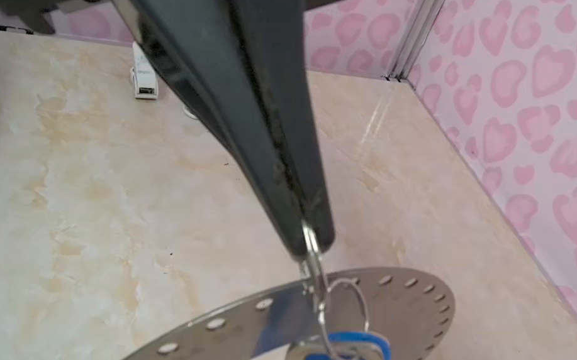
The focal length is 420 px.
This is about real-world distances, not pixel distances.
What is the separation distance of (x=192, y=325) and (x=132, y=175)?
434 mm

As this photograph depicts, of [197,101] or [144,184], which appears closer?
[197,101]

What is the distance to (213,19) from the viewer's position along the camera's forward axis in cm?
8.2

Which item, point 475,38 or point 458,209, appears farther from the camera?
point 475,38

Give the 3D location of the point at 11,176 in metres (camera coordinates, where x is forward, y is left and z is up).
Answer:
(0.461, 0.267, 0.000)

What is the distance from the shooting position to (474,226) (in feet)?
1.977

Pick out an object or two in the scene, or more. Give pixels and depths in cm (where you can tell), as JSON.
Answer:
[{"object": "table", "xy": [75, 207], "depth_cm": 45.3}, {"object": "small ring", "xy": [314, 260]}]

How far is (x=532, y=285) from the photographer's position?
0.548m

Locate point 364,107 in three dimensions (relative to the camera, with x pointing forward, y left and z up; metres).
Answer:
(0.750, -0.138, 0.117)

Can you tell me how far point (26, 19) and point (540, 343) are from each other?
57.0 cm

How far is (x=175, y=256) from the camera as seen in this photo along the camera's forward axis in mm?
441

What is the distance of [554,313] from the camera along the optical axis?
51.9 cm

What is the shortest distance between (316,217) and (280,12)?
37 mm

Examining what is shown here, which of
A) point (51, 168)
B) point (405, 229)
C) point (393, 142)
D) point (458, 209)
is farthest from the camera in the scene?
point (393, 142)

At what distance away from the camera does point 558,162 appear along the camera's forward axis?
23.19 inches

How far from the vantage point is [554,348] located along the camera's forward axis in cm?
47.7

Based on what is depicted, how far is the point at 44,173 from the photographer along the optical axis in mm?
474

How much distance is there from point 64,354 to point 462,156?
2.183 ft
